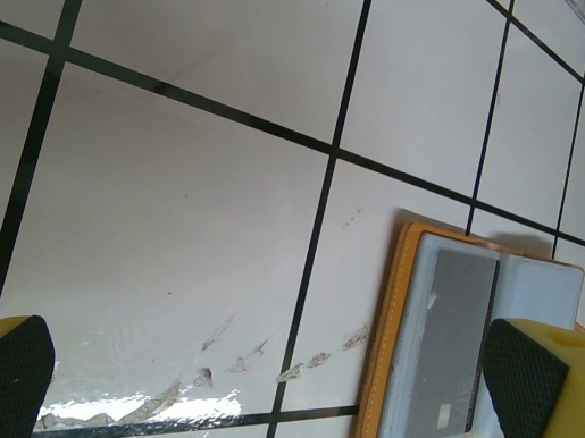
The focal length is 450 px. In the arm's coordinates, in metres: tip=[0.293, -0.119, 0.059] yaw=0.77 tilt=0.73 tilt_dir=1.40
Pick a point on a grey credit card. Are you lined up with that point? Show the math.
Grey credit card: at (451, 336)
Where the gripper would land if it went straight down: (167, 281)
Error right in the image ≈ 0.133 m
Error up in the image ≈ -0.047 m
Image right, in the arm's axes = (cos(yaw), sin(yaw)) = (cos(0.77), sin(0.77)) = (0.718, 0.696)
Image up, in the arm's axes = (-sin(yaw), cos(yaw)) = (-0.696, 0.718)
Move = error right × image right + error up × image up = 0.133 × (0.718, 0.696) + (-0.047) × (-0.696, 0.718) = (0.128, 0.059) m
Target = tip + move = (0.293, -0.119) + (0.128, 0.059) = (0.421, -0.060) m
Length of the move = √(0.128² + 0.059²) = 0.141 m
Lined up (within 0.02 m)? 0.141 ≥ 0.02, so no
